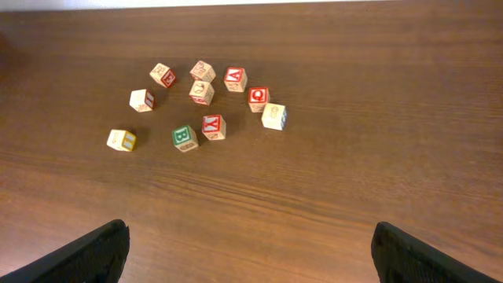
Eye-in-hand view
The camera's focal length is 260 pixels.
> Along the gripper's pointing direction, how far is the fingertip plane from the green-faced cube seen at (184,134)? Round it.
32 centimeters.
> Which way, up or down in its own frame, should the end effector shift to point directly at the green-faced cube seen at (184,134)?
Down.
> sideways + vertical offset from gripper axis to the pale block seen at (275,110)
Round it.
Right 4 centimeters; down 5 centimeters.
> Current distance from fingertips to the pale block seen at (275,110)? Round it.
33 centimeters.
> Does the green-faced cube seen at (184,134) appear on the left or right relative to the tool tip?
Left.
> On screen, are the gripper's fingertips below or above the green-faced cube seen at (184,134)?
Below.
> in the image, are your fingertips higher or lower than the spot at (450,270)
Higher.
